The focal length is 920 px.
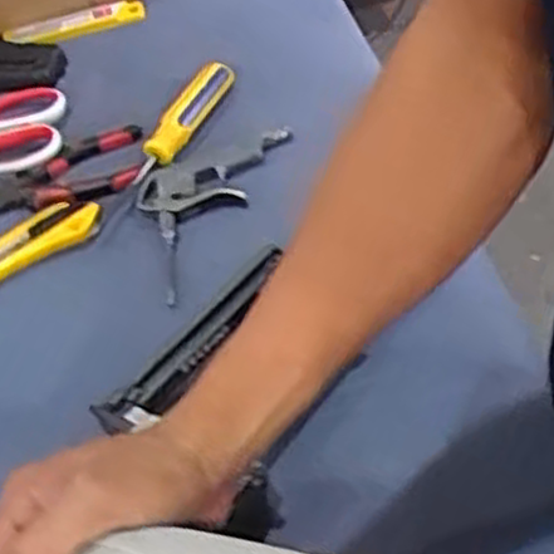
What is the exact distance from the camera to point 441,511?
1.841ft

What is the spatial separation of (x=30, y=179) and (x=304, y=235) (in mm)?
417

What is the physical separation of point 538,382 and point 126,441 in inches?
12.38

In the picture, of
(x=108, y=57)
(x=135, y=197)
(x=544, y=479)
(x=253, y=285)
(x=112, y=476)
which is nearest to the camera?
(x=112, y=476)

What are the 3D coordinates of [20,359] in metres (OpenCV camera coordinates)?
(-0.187, 0.061, 0.690)

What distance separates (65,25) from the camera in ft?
2.899

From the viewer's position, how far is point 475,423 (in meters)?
0.602

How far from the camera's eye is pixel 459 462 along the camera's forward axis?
58.5 cm

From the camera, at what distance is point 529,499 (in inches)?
22.28

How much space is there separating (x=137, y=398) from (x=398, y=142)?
289mm

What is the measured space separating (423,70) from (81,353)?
39.3cm

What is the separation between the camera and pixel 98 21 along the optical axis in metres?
0.890

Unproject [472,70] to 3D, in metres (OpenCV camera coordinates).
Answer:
(0.085, -0.089, 0.396)

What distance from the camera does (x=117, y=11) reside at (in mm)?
901

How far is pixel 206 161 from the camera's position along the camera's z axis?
76.8 centimetres

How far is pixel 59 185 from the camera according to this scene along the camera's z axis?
0.756 meters

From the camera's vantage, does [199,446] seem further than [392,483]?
No

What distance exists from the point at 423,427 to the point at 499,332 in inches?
3.58

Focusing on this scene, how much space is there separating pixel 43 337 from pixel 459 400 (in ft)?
1.020

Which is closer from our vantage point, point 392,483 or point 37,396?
point 392,483

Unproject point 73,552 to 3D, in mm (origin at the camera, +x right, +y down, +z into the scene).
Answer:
(-80, 110, 372)

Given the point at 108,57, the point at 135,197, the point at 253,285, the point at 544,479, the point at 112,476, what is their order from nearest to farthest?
the point at 112,476 → the point at 544,479 → the point at 253,285 → the point at 135,197 → the point at 108,57

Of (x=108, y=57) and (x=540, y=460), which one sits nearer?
(x=540, y=460)
